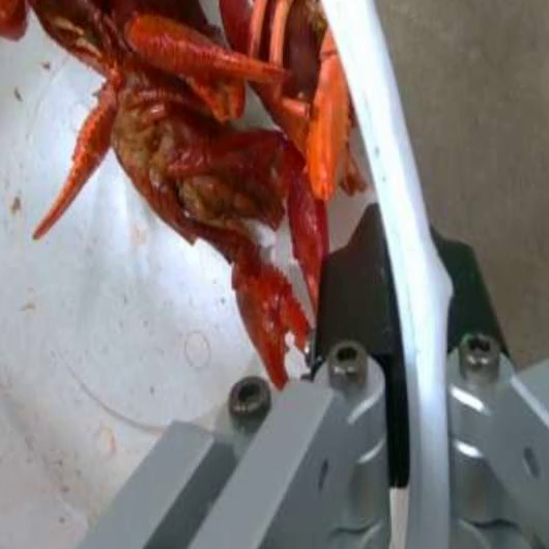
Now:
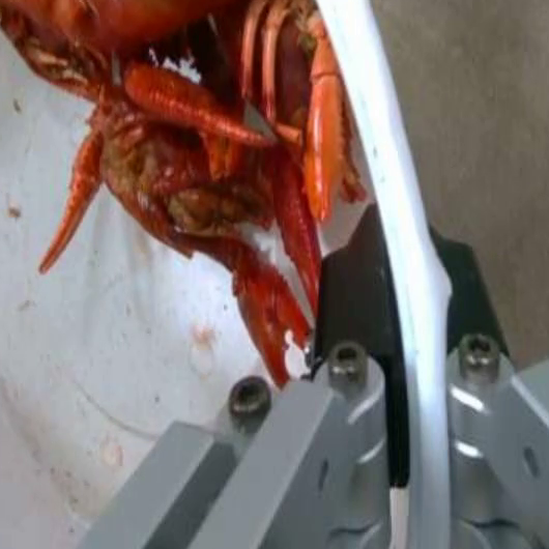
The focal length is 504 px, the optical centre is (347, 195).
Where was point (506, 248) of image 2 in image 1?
[527, 250]
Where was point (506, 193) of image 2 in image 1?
[527, 195]
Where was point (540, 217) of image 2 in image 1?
out of view
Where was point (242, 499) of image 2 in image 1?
on the gripper
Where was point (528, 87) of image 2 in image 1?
out of view
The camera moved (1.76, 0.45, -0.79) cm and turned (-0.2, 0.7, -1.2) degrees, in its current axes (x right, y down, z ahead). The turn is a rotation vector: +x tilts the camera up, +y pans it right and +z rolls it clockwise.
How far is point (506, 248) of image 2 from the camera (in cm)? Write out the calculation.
Same point in image 1: (527, 250)
Lens distortion: small, but non-square pixels can throw off triangulation
Depth by eye ≈ 75.1 cm
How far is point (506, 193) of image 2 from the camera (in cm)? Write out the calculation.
Same point in image 1: (527, 195)
Lens distortion: small
With the camera's turn undone = (527, 195) rotated by (0.2, -0.7, 1.2) degrees = (520, 197)
Disparity in x = 520 − 506 = 14 px
Pixels from centre = 520 − 347 = 173 px
Depth = (focal length × move right − pixels from centre × move ahead) / disparity = (504 × 1.76 − 173 × (-0.79)) / 14 = (887.04 − (-136.67)) / 14 = 1023.71 / 14 = 73.1 cm
